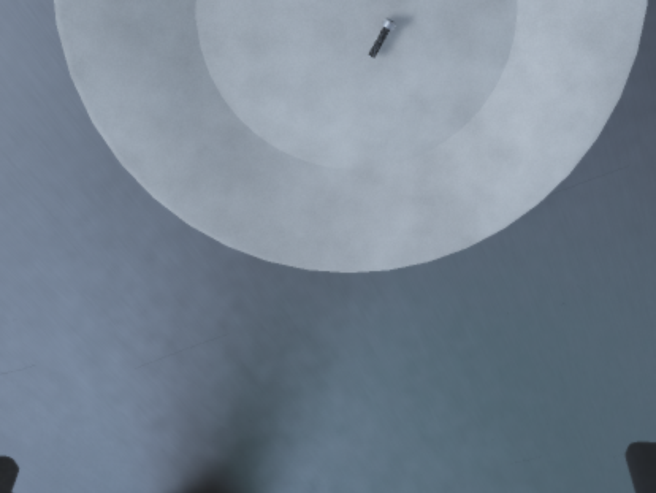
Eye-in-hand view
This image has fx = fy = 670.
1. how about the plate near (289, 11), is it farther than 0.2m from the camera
Yes
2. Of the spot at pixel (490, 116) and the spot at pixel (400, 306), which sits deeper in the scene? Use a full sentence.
As for the spot at pixel (490, 116) and the spot at pixel (400, 306), the farther away is the spot at pixel (400, 306).
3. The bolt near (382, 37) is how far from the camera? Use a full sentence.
The bolt near (382, 37) lies at roughly 0.32m from the camera.
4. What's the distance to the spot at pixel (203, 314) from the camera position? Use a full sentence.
Along the camera's viewing axis, the spot at pixel (203, 314) is 0.42m out.
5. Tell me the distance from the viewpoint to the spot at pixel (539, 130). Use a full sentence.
Along the camera's viewing axis, the spot at pixel (539, 130) is 0.34m out.
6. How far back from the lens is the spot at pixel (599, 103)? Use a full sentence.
The camera's distance to the spot at pixel (599, 103) comes out to 0.33m.
